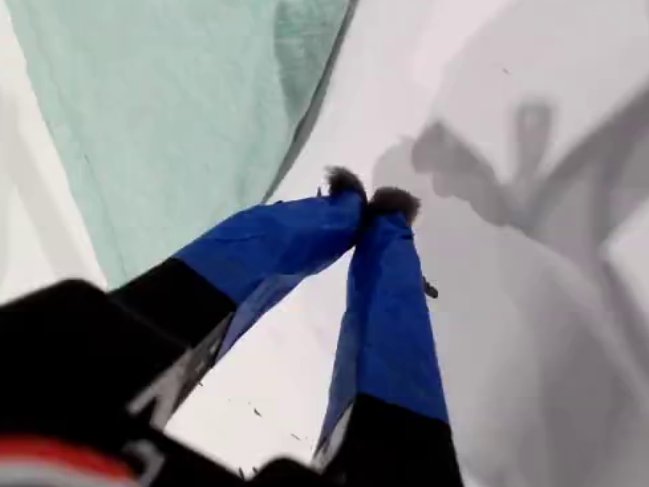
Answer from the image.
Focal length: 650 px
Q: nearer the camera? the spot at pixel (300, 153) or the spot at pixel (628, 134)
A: The spot at pixel (628, 134).
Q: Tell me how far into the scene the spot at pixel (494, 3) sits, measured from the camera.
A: 17.5cm.
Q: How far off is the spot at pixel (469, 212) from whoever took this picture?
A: 19.1cm.
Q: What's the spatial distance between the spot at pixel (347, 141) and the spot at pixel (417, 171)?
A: 3.1cm.
